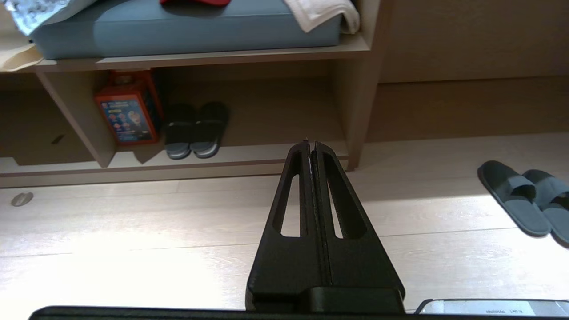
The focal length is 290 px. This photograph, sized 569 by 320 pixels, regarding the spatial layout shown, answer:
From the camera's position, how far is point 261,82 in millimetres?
1239

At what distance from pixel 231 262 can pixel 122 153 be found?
53.6 centimetres

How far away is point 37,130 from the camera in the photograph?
3.460ft

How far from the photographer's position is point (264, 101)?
3.759 feet

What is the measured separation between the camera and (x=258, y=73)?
4.104 feet

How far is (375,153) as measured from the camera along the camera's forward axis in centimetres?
104.3

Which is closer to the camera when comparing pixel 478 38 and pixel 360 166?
pixel 360 166

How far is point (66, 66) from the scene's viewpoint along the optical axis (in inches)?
26.62

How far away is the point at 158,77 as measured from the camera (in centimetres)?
108.2

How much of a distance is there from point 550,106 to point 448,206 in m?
0.769

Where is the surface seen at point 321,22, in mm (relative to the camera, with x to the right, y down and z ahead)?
(79, -313, 641)

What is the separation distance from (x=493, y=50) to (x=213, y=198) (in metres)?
1.323

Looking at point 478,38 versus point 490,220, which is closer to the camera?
point 490,220

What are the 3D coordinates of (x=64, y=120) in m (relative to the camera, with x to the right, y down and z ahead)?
(-0.836, -0.162, 1.084)

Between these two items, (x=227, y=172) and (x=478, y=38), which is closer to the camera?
(x=227, y=172)

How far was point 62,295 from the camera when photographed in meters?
0.722

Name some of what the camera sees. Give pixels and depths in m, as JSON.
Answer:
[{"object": "pale base board", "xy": [262, 153], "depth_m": 0.955}]

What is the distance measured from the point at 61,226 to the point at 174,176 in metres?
0.353
